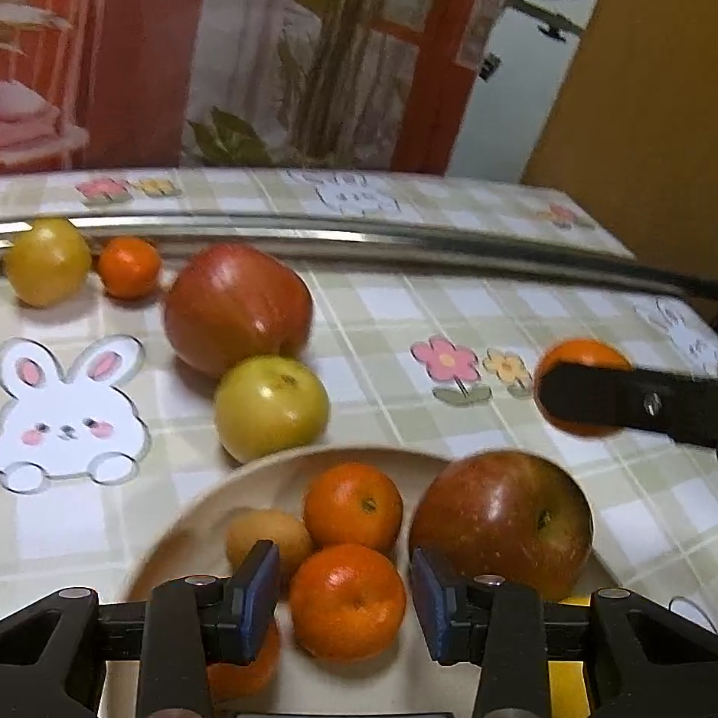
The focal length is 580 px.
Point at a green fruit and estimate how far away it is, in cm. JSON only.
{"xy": [272, 406], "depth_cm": 21.8}
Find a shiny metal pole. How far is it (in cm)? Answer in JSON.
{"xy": [354, 241], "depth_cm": 35.7}
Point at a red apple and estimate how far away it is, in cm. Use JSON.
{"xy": [504, 522], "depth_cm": 17.5}
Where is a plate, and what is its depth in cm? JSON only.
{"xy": [178, 537], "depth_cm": 18.3}
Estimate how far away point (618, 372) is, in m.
0.148
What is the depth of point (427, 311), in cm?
35.9
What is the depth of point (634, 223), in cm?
60.1
